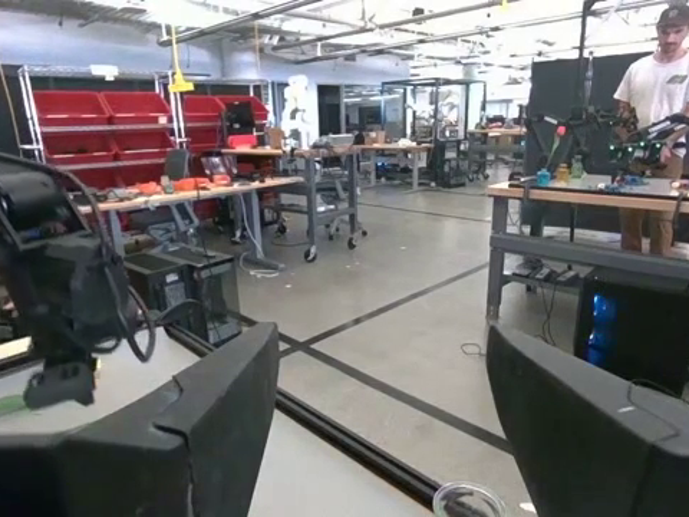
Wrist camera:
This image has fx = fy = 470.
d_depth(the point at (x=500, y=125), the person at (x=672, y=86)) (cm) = 275
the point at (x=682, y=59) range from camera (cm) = 257
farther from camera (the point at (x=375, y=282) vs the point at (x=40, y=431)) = point at (x=375, y=282)
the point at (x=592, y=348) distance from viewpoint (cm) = 222
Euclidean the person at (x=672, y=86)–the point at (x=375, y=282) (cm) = 219
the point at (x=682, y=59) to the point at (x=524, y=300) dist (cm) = 162
